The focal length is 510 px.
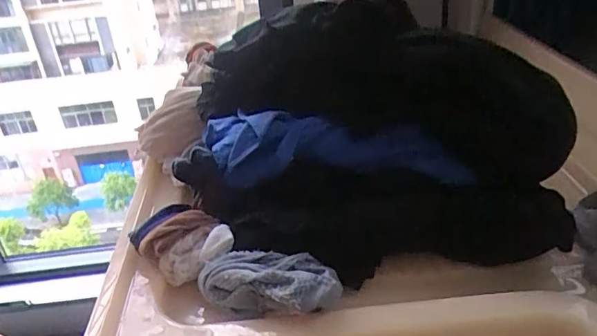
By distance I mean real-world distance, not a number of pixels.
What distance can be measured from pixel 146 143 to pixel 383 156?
11.42 inches

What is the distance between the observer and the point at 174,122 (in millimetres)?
579

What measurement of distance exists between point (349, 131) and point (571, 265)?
247 millimetres

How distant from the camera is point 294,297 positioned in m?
0.412

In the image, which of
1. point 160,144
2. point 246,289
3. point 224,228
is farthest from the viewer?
point 160,144

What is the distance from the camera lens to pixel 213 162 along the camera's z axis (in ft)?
1.668

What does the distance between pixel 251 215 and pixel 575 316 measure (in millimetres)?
291

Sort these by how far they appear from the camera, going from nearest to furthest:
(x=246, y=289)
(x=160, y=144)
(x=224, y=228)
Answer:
(x=246, y=289) → (x=224, y=228) → (x=160, y=144)

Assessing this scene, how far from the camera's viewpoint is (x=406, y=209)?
49.0cm

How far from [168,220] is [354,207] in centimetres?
17.6

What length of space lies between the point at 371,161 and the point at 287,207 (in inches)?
3.88

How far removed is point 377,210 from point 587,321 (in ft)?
0.633

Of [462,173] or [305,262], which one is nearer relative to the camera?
[305,262]

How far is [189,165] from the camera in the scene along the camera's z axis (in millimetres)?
511

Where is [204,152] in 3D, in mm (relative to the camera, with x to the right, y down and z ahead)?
(-94, -16, 508)

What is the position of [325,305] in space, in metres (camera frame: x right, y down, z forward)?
(0.022, 0.115, 0.429)

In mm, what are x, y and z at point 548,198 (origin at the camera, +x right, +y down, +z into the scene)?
(243, 29, 493)

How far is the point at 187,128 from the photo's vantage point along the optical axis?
574mm

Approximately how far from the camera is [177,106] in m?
0.591

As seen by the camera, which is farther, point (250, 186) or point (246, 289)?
point (250, 186)

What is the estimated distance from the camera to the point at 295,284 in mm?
419

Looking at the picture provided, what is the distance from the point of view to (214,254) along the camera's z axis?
17.95 inches
